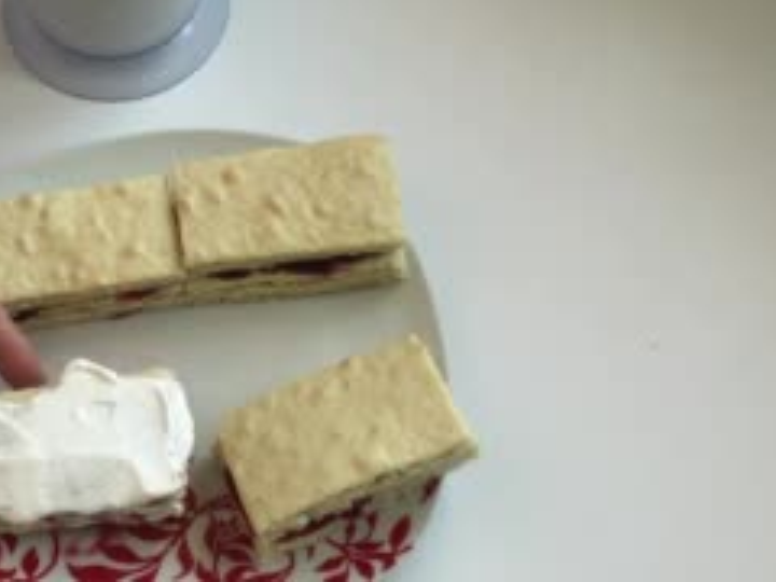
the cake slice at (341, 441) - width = 46 mm
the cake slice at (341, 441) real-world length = 82 mm
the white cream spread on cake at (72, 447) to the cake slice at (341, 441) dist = 94 mm
